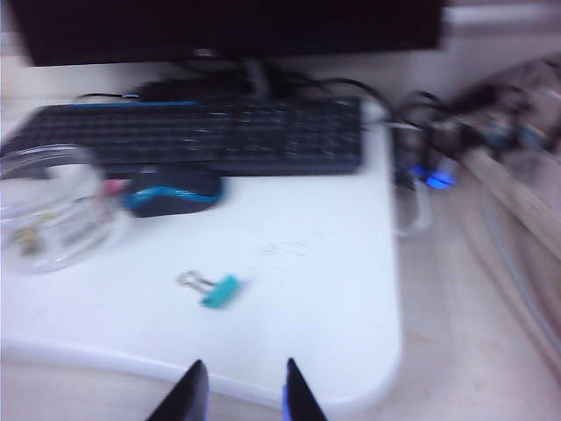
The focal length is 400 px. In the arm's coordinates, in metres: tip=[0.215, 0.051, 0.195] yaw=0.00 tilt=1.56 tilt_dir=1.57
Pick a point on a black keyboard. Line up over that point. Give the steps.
Black keyboard: at (250, 136)
Going straight down, the gripper lands: below the image
Gap right in the image ~ -0.044 m
Gap up in the image ~ 0.359 m
Image right, in the arm's axes = (cos(yaw), sin(yaw)) = (cos(0.00), sin(0.00)) = (1.000, 0.000)
Image up, in the arm's axes = (-sin(yaw), cos(yaw)) = (0.000, 1.000)
Move = gap right * image right + gap up * image up = -0.044 * (1.000, 0.000) + 0.359 * (0.000, 1.000) = (-0.044, 0.359) m
New position = tip + move = (0.215, 0.051) + (-0.044, 0.359) = (0.171, 0.410) m
Length of the move = sqrt((-0.044)**2 + 0.359**2) = 0.362 m
Lined up already (within 0.02 m)? 0.362 >= 0.02, so no
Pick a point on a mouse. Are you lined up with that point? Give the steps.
Mouse: at (168, 189)
Going straight down, the gripper lands: below the image
Gap right in the image ~ -0.108 m
Gap up in the image ~ 0.251 m
Image right, in the arm's axes = (cos(yaw), sin(yaw)) = (cos(0.00), sin(0.00)) = (1.000, 0.000)
Image up, in the arm's axes = (-sin(yaw), cos(yaw)) = (0.000, 1.000)
Move = gap right * image right + gap up * image up = -0.108 * (1.000, 0.000) + 0.251 * (0.000, 1.000) = (-0.108, 0.251) m
New position = tip + move = (0.215, 0.051) + (-0.108, 0.251) = (0.107, 0.302) m
Length of the move = sqrt((-0.108)**2 + 0.251**2) = 0.273 m
Lined up (within 0.02 m)? 0.273 >= 0.02, so no
